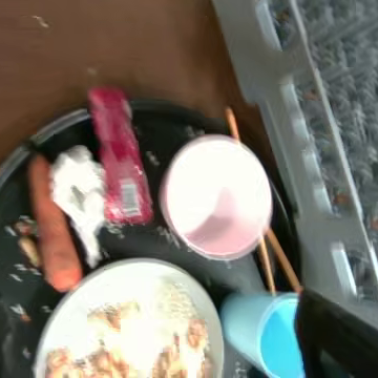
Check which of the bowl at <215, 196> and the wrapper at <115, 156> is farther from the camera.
That's the bowl.
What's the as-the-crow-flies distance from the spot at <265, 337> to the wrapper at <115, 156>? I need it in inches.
It's about 8.9 inches.
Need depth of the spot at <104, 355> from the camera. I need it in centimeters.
I'd estimate 31.1 centimeters.
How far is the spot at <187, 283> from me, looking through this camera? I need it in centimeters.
Approximately 35.3 centimeters.
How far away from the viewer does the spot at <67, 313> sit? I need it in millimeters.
It's roughly 299 millimeters from the lens.
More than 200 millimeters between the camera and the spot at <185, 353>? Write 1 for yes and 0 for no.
1
